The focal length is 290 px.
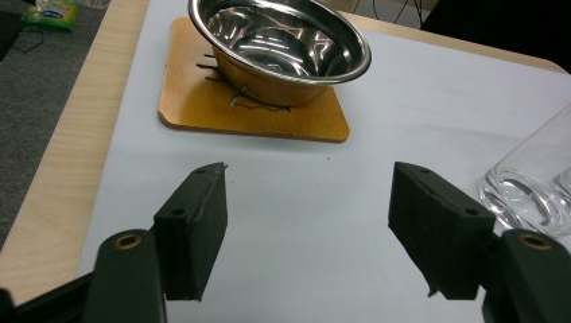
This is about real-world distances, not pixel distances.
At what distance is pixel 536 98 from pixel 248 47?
40.2cm

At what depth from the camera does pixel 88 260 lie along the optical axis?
0.119m

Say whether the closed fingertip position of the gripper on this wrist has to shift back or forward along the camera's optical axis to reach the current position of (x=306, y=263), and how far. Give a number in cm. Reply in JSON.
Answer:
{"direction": "forward", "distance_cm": 4.3}

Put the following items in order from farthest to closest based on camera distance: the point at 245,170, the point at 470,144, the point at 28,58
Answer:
the point at 28,58, the point at 470,144, the point at 245,170

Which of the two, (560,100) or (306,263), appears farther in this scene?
(560,100)

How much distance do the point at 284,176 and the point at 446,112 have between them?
211mm

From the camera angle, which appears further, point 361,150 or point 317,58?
point 317,58

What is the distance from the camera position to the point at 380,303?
0.154m

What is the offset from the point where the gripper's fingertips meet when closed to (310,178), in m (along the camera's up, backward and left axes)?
(-0.003, -0.081, -0.008)

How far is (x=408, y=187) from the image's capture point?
90 millimetres

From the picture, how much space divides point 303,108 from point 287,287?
137mm

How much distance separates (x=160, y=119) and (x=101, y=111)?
2.11 inches

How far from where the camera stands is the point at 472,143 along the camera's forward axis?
0.278 meters

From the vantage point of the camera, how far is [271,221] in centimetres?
16.6

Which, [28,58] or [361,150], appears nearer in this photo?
[361,150]

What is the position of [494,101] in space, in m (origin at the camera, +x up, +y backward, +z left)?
(0.073, -0.351, -0.255)

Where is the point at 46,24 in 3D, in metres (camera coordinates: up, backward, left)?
(0.548, -1.156, 0.950)

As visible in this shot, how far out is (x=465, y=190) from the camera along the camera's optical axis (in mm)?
232

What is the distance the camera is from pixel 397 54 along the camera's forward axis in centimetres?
35.6

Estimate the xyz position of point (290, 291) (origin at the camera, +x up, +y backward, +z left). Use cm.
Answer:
(-6.4, -14.5, -0.3)

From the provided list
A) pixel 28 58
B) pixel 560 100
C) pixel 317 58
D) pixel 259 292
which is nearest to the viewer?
pixel 259 292

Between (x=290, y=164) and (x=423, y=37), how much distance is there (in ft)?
1.380

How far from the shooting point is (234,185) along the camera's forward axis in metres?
0.175

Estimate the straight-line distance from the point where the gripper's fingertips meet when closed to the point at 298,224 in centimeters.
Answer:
6.4

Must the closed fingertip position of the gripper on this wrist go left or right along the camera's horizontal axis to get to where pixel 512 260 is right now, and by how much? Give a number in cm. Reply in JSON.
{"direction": "right", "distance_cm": 3.7}

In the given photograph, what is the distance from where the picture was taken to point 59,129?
0.615 ft

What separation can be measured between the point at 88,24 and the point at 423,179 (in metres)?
1.596
